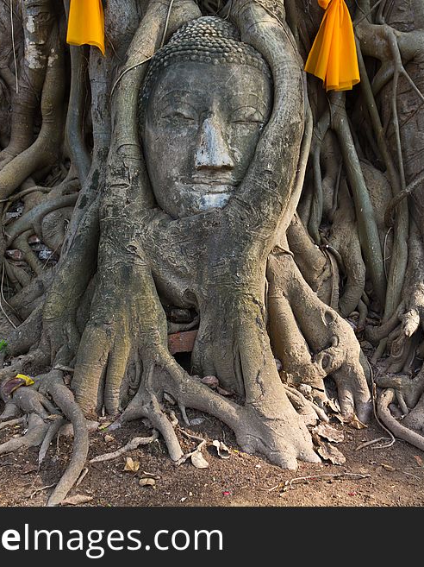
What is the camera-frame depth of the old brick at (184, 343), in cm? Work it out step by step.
Opposite edges: (168, 342), (194, 342)
Actual size parallel to the image plane ≈ 16.3 cm
Size in pixels = 194 − 168 = 26 px
Focal length ≈ 480 px
Distance = focal length × actual size ÷ size in pixels = 480 × 16.3 ÷ 26 = 300.9 cm
